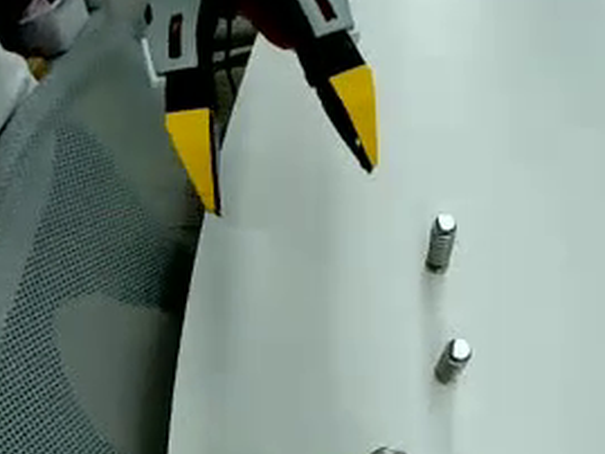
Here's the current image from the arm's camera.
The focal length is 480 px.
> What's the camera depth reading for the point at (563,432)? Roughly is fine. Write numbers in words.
Twenty-five centimetres.
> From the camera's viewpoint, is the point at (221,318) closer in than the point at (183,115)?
No.
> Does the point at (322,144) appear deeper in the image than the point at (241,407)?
Yes.
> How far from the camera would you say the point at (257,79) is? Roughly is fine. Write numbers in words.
Forty-six centimetres.
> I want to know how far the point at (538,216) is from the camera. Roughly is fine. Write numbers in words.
Thirty-four centimetres.
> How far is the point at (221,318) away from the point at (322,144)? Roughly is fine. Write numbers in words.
Seventeen centimetres.
